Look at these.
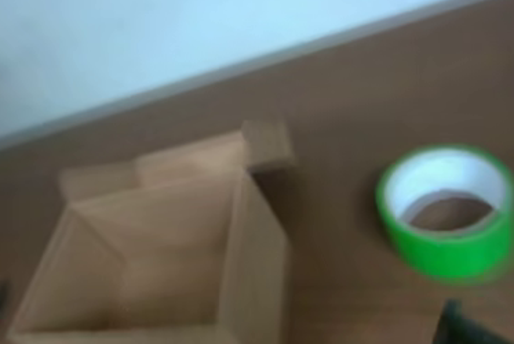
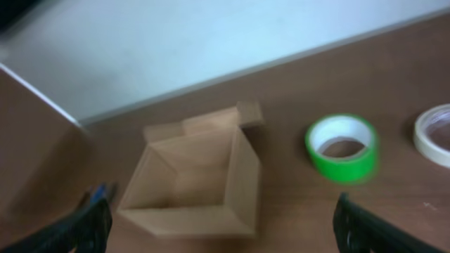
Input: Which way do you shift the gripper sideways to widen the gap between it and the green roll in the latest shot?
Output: left
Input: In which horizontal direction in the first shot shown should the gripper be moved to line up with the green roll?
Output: right
